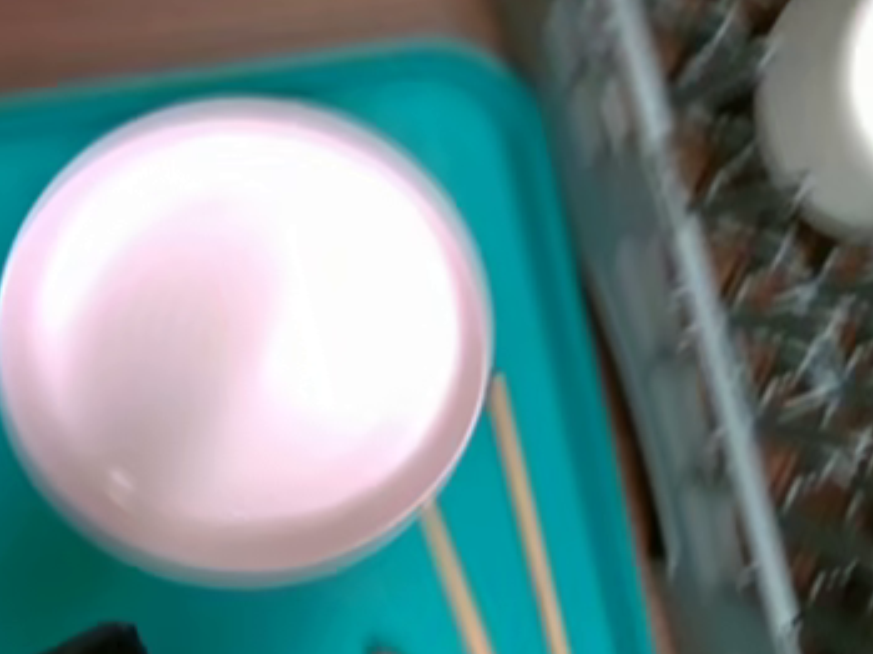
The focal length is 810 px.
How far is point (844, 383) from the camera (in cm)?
41.2
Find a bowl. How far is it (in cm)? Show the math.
Pixel: (245, 310)
Opposite edges: (243, 98), (243, 580)
Span in the image = 580 - 98 = 482 px
Physical span ≈ 19.0 cm
Depth = focal length * physical span / span in the image = 810 * 19.0 / 482 = 31.9 cm
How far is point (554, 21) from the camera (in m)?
0.317
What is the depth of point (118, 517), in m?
0.314
